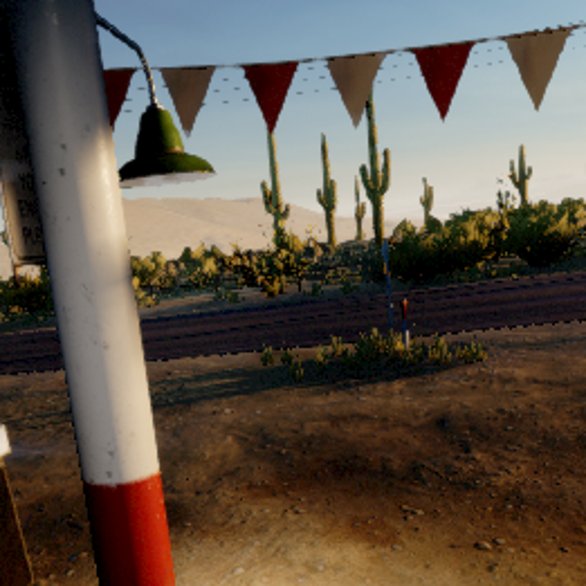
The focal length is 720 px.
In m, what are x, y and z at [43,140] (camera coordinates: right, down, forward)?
(-0.79, -0.46, 2.28)

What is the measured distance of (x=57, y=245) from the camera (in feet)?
7.59

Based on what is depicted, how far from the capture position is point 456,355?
10.7 meters

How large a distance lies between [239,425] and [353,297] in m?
13.1

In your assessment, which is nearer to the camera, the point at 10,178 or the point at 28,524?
the point at 10,178

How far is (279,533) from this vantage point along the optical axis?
5347 mm

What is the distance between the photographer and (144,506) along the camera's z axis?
7.88ft

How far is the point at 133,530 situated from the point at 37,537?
3.95 m

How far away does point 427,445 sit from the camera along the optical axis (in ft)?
23.3

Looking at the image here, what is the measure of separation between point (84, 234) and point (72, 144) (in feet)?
0.90

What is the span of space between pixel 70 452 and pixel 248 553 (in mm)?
3784

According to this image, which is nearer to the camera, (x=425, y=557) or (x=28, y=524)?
(x=425, y=557)

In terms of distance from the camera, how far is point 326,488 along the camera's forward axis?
624 centimetres

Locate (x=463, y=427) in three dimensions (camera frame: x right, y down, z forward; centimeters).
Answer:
(177, 145, 753)

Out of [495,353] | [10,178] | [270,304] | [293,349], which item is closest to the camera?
[10,178]

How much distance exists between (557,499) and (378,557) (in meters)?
1.67

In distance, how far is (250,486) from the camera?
253 inches

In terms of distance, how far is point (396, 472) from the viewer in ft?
21.2

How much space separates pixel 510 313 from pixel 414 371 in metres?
4.63

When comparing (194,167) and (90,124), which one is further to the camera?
(194,167)

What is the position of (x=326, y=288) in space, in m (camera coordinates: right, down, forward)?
(1.09, 0.01, 24.96)

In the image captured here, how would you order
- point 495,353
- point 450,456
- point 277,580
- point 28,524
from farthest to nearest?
point 495,353 > point 450,456 > point 28,524 > point 277,580

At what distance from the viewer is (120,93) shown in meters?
4.61
